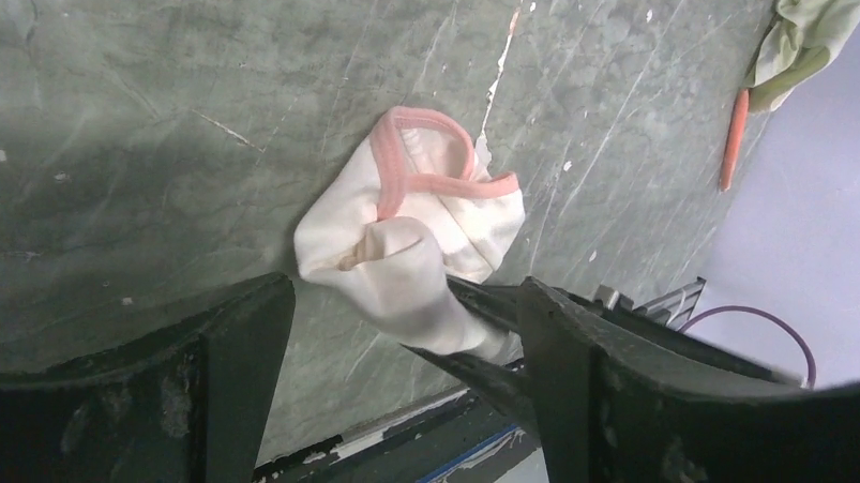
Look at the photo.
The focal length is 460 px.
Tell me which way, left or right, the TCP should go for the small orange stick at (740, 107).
My answer: right.
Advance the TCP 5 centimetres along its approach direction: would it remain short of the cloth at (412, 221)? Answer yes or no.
No
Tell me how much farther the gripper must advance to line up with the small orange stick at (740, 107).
29.1 centimetres.
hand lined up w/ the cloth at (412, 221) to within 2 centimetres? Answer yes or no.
Yes
